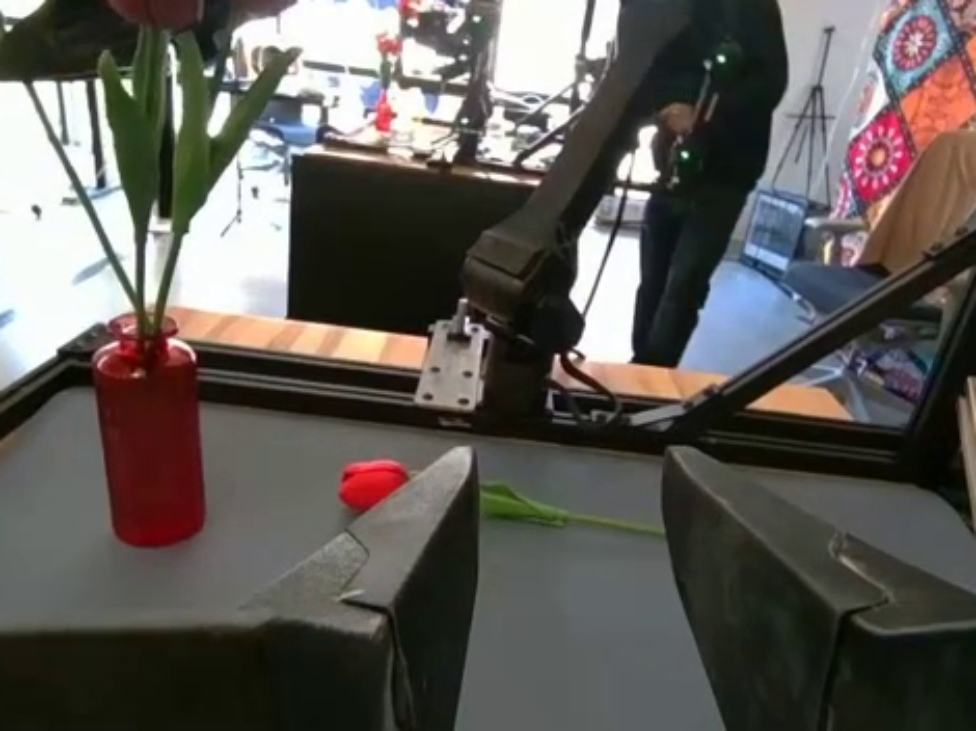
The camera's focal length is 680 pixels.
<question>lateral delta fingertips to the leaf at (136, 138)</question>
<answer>16.8 cm to the left</answer>
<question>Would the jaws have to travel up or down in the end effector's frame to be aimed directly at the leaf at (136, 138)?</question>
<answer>up</answer>
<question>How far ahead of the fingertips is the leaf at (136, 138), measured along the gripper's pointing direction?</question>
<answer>19.8 cm</answer>
